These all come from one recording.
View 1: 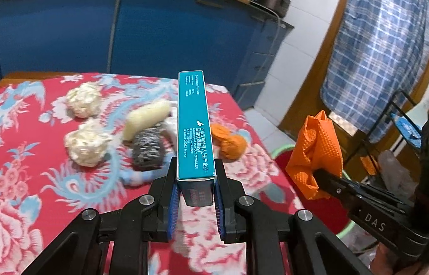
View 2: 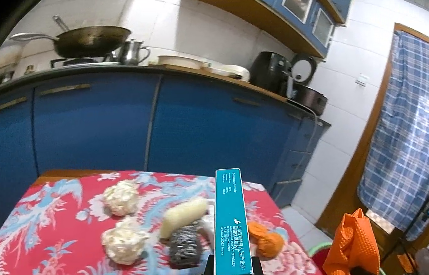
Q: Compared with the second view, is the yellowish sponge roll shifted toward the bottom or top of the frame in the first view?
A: Top.
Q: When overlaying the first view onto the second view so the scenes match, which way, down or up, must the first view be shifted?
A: Down.
